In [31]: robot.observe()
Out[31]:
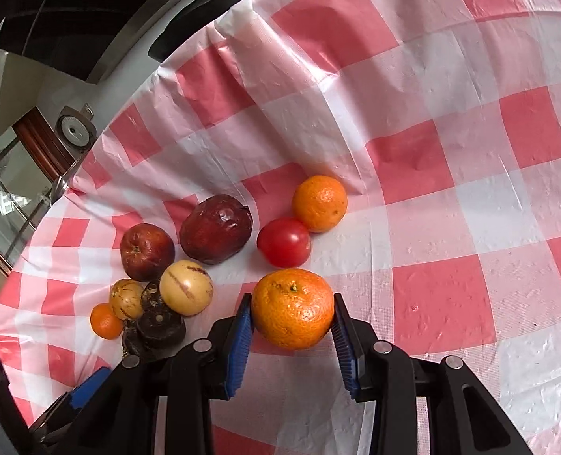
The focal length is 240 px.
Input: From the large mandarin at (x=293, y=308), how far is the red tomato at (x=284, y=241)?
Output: about 6.8 centimetres
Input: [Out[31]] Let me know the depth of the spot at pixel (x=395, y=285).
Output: about 12.6 centimetres
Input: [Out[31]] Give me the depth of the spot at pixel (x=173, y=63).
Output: about 13.4 centimetres
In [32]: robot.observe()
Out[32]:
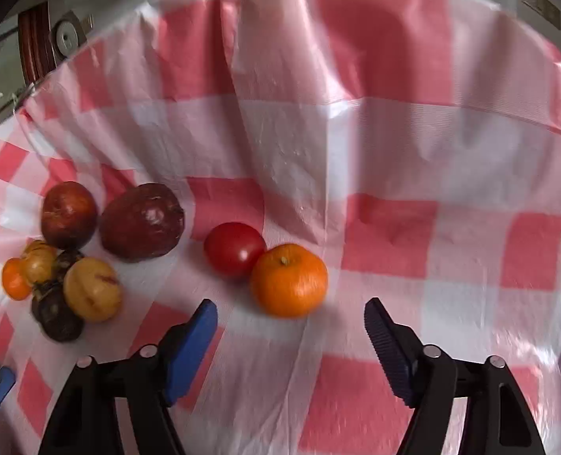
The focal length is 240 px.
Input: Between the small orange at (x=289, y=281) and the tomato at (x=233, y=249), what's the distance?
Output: about 3.9 centimetres
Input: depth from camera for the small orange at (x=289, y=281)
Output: about 11.5 centimetres
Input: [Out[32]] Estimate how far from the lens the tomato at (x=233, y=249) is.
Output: about 13.6 centimetres
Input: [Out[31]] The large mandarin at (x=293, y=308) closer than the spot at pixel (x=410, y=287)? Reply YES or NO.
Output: YES
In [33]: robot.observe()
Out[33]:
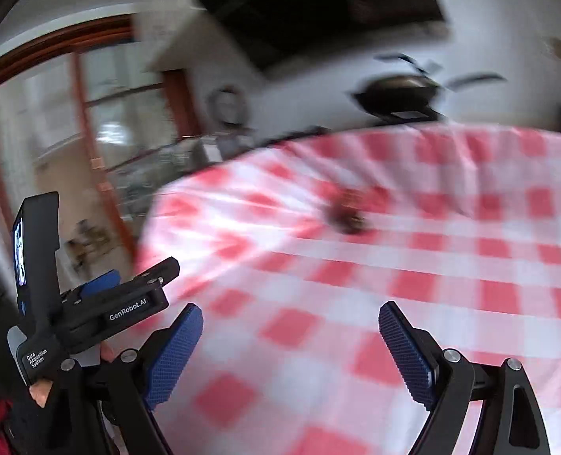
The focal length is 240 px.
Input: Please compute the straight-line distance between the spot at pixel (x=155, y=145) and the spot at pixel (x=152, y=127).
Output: about 14.2 centimetres
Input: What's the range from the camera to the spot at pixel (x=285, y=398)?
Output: about 18.9 centimetres
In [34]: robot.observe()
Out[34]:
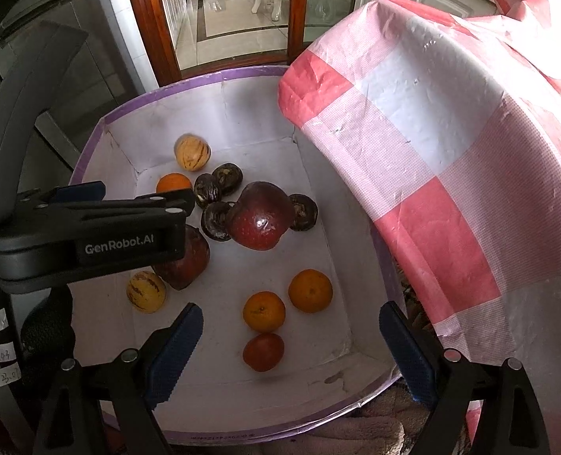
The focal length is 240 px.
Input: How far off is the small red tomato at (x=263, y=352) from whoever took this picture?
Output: about 20.0 centimetres
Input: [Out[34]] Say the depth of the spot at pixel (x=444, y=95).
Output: about 7.0 centimetres
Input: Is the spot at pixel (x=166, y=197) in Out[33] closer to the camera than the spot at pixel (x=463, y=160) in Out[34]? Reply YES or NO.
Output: NO
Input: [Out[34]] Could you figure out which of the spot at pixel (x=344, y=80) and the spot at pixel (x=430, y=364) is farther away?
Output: the spot at pixel (x=344, y=80)
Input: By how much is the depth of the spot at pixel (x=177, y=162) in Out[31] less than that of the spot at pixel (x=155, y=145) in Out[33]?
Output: 129.6 centimetres
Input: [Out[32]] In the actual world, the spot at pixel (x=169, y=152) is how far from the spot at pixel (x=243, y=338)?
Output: about 12.3 centimetres
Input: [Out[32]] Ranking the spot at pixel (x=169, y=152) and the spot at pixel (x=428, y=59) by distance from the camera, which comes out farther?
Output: the spot at pixel (x=169, y=152)
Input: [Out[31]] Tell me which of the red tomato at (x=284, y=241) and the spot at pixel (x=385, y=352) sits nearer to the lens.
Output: the spot at pixel (x=385, y=352)
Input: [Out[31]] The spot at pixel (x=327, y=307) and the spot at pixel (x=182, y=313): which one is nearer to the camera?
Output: the spot at pixel (x=327, y=307)
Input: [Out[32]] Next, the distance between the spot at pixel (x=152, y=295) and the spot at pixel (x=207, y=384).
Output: about 7.3 centimetres
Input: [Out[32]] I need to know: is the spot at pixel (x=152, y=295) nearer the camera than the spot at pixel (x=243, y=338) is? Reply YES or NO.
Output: NO
